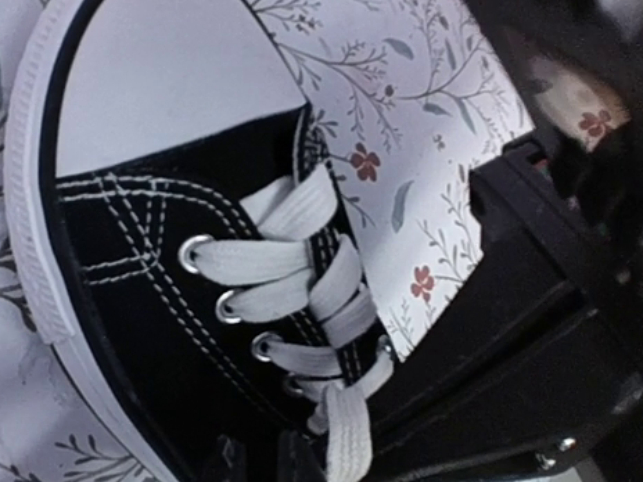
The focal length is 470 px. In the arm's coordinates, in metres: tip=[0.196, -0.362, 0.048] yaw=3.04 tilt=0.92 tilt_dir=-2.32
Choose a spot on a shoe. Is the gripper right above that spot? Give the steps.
Shoe: pixel (189, 259)
Where the gripper would land: (171, 422)
Error right in the image ≈ -0.013 m (as if seen from straight overhead; perspective puts the point's pixel right of the landing spot)
Error up in the image ≈ 0.043 m
Image right, in the arm's axes = (cos(yaw), sin(yaw)) = (cos(3.04), sin(3.04)) = (-0.995, 0.101)
Image up, in the arm's axes = (-sin(yaw), cos(yaw)) = (-0.101, -0.995)
Move = error right × image right + error up × image up = -0.013 × (-0.995, 0.101) + 0.043 × (-0.101, -0.995) = (0.009, -0.044) m
Goal = tip + move = (0.196, -0.362) + (0.009, -0.044) = (0.205, -0.406) m
Length of the move = √(0.009² + (-0.044)²) = 0.045 m
Lined up (within 0.02 m)? 0.045 ≥ 0.02, so no
